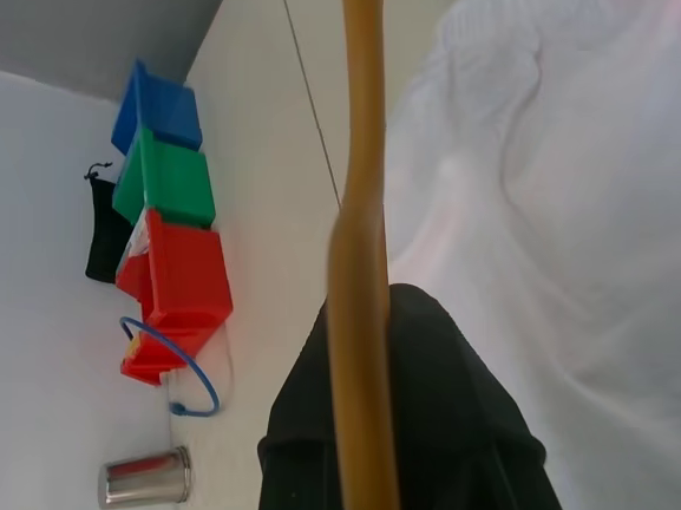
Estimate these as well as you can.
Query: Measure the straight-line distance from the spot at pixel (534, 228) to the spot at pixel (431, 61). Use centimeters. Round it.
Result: About 10 centimeters.
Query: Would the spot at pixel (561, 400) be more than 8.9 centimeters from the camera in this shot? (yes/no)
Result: yes
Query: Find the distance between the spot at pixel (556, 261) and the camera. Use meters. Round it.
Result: Around 0.18 meters.
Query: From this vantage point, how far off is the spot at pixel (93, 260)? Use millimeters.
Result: 601 millimeters.
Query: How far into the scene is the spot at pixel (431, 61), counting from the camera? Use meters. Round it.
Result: Roughly 0.23 meters.
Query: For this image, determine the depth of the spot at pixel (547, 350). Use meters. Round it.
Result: That's 0.18 meters.
